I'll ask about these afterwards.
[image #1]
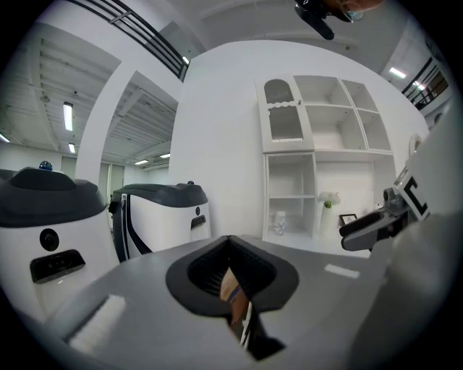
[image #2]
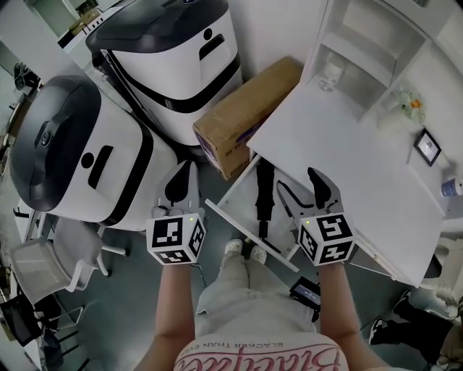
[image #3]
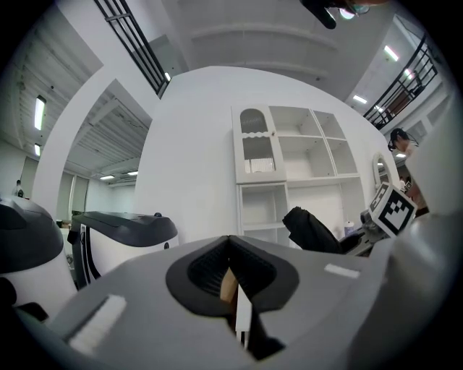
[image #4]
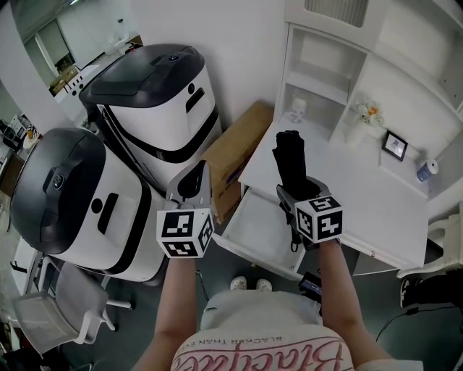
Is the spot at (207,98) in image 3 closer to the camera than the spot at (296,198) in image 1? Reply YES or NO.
NO
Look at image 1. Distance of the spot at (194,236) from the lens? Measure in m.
0.58
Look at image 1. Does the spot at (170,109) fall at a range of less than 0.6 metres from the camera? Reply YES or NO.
NO
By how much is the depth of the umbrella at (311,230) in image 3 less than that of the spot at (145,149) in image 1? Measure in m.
3.33
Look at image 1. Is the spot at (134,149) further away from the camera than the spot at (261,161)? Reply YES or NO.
YES
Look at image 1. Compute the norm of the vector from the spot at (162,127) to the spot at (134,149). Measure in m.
2.06
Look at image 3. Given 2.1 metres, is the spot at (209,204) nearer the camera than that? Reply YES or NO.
YES
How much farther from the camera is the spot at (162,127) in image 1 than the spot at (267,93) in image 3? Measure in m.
1.25
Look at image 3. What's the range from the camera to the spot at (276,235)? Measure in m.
0.74
